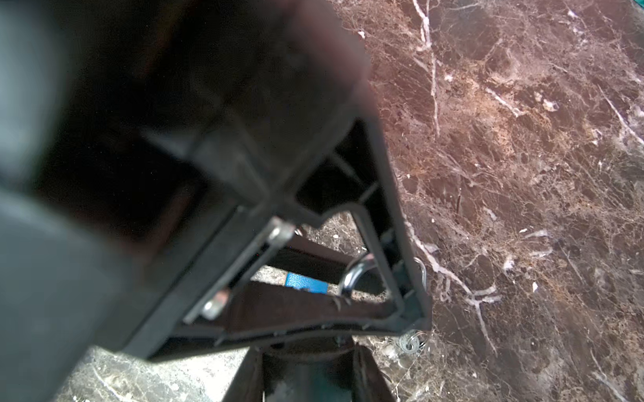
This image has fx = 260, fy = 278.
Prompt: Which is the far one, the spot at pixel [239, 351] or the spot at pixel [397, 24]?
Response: the spot at pixel [397, 24]

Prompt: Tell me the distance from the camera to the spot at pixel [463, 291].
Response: 25.3 cm

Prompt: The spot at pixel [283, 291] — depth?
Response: 7.4 cm

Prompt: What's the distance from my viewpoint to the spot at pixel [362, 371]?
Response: 7.8 cm

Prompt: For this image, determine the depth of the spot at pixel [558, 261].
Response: 26.8 cm

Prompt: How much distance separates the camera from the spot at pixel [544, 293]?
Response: 26.1 cm

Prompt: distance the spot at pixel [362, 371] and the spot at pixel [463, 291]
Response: 21.3 cm

